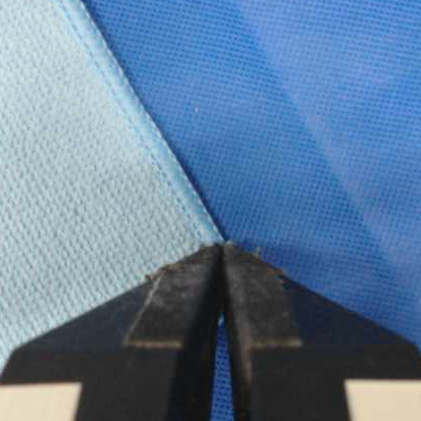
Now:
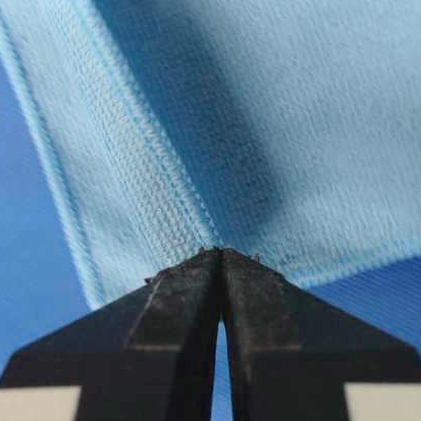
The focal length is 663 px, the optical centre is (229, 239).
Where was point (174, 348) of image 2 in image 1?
on the gripper
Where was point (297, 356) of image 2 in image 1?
on the gripper
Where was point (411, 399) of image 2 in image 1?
on the gripper
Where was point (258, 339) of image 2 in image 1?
on the gripper
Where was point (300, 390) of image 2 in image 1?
on the gripper
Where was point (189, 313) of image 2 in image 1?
on the gripper
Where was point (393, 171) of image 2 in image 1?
out of view
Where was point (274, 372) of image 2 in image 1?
on the gripper
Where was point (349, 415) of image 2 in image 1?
on the gripper
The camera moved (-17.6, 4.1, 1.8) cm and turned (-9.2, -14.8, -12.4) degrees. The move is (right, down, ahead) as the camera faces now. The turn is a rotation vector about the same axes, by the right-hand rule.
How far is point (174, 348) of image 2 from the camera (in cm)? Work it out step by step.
In image 1: it moves with the camera, so can't triangulate
Depth ≈ 9.0 cm
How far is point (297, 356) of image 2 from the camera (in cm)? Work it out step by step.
In image 1: it moves with the camera, so can't triangulate
Depth ≈ 8.5 cm
